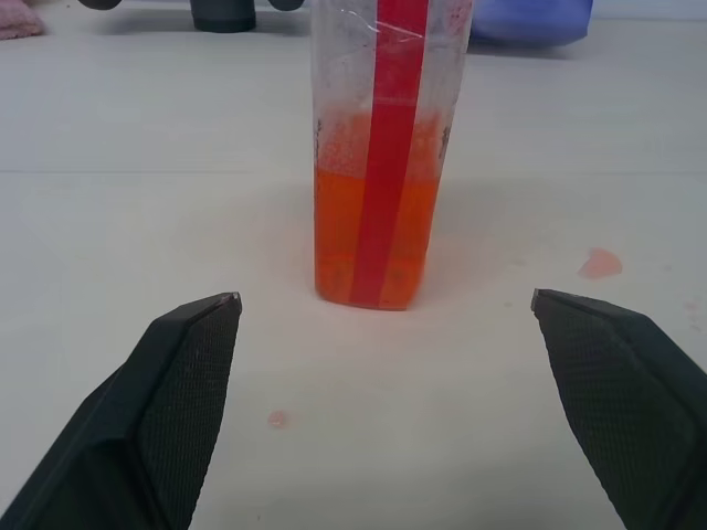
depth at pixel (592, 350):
7.9 centimeters
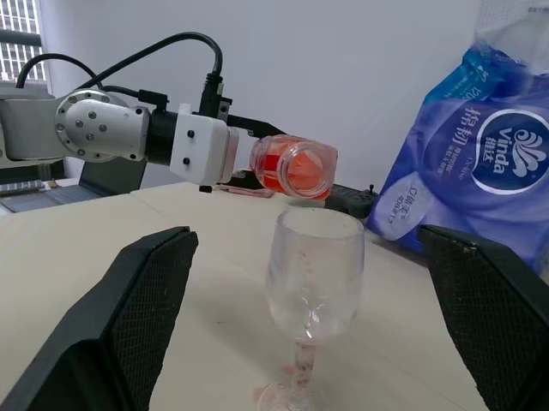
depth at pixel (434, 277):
9.4 centimeters
